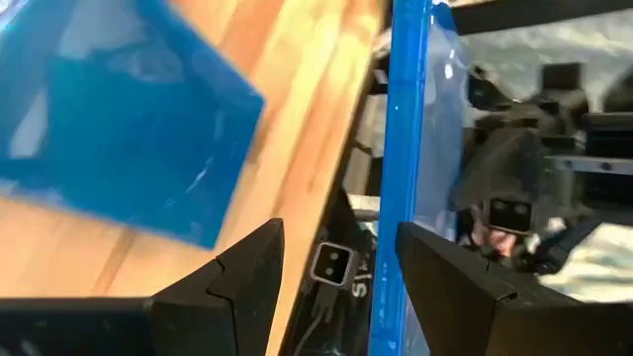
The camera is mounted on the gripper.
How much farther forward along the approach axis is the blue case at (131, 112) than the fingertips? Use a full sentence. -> The axial distance from the jaws to the blue case at (131, 112) is 4 inches.
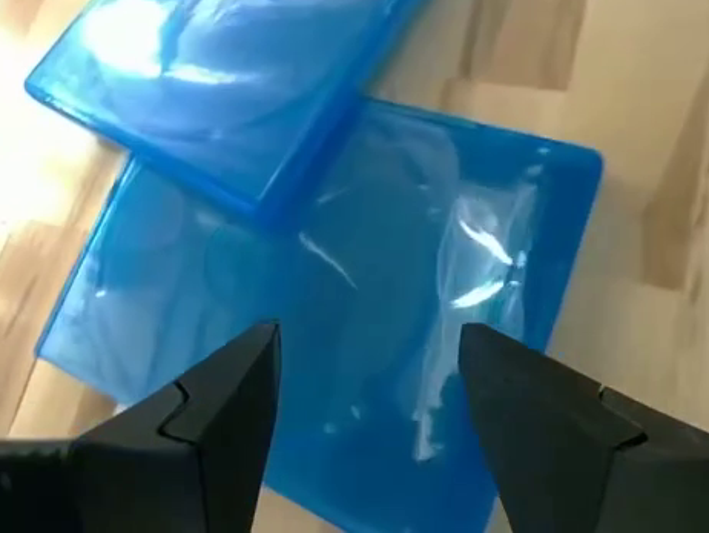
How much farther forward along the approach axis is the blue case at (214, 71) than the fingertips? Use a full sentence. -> The axial distance from the jaws to the blue case at (214, 71) is 4 inches.
